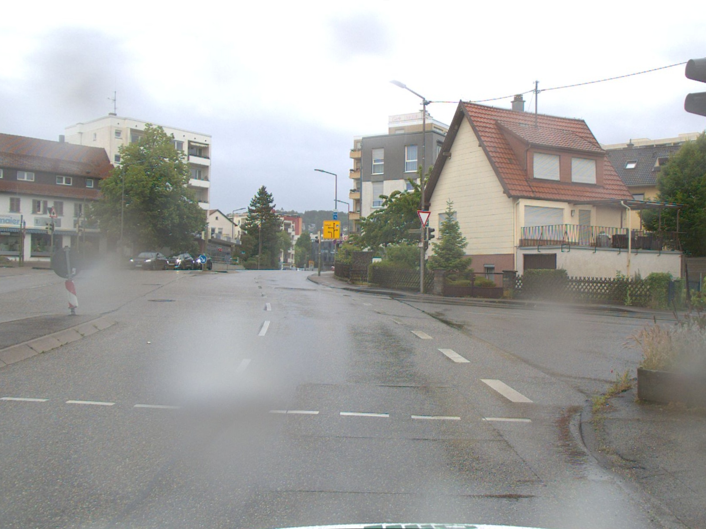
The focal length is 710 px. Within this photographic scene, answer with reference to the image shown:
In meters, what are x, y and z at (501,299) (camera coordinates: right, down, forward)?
(5.78, 1.28, 27.56)

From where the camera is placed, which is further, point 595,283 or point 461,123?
point 461,123

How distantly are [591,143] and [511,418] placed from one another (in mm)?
32319

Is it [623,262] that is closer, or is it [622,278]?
[622,278]

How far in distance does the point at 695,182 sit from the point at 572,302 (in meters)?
17.5

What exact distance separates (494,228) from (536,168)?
3.37 m

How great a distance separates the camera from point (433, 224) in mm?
38591

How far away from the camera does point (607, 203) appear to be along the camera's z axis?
110 feet

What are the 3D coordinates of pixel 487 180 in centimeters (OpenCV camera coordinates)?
(654, -387, 3435)

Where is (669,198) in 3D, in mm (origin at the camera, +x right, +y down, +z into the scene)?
(17987, -3574, 39758)

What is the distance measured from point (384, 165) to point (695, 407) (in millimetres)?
58193

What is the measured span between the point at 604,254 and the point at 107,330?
23085 mm

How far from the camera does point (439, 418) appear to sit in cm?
699

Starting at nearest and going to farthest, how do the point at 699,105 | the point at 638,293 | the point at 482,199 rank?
1. the point at 699,105
2. the point at 638,293
3. the point at 482,199

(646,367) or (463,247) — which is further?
(463,247)

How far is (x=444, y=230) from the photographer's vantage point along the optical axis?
32358 mm

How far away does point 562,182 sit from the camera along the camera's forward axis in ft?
114

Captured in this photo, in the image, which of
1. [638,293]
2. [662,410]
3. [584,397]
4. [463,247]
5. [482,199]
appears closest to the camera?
[662,410]

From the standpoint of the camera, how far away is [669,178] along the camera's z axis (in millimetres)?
40353

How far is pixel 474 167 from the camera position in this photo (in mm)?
35240

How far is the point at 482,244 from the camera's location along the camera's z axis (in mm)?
34590

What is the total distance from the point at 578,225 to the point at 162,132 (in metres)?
50.5

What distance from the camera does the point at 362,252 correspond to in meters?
52.9
